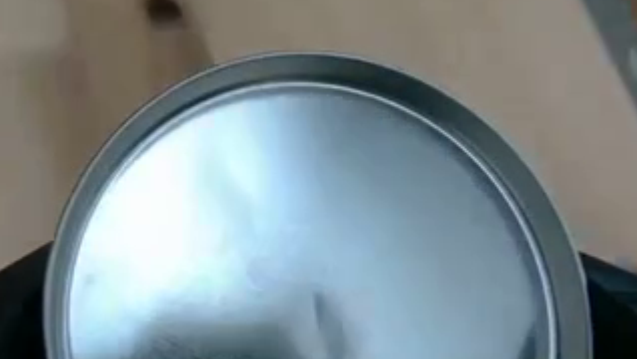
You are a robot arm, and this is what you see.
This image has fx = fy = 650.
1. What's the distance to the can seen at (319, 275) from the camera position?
3.4 inches.
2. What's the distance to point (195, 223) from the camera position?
3.3 inches.
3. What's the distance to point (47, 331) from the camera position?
2.8 inches.
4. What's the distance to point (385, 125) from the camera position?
3.7 inches.
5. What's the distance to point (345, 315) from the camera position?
3.4 inches.
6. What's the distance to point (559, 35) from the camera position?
12.2 inches.
